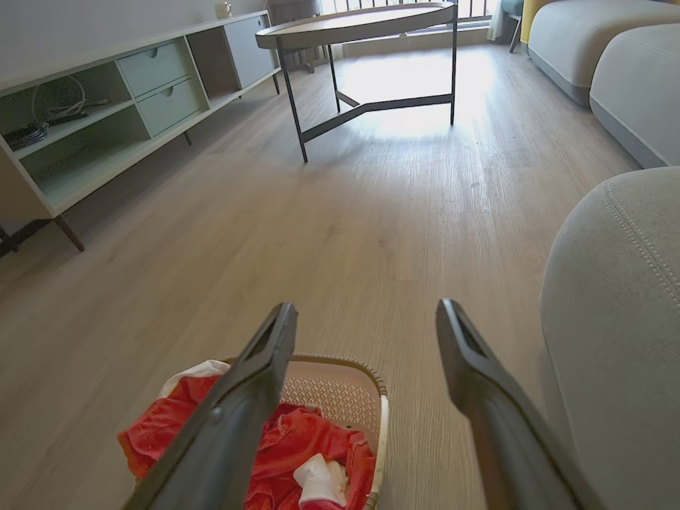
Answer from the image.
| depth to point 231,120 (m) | 2.22 |
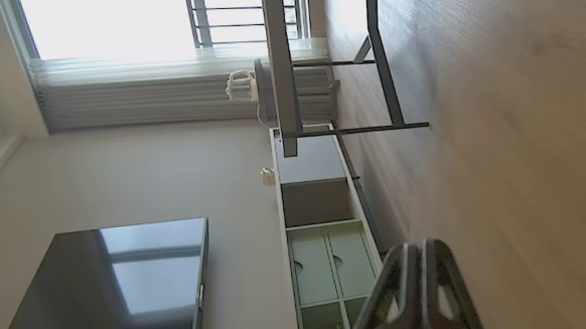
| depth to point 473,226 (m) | 1.24 |
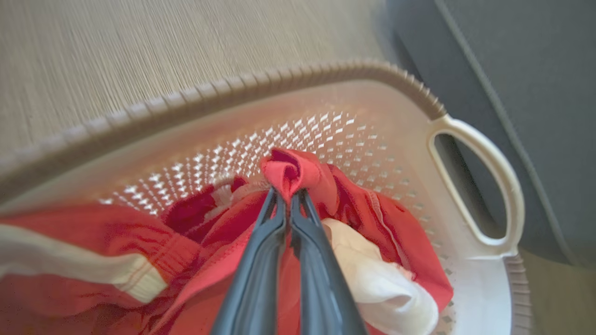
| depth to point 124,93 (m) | 0.23 |
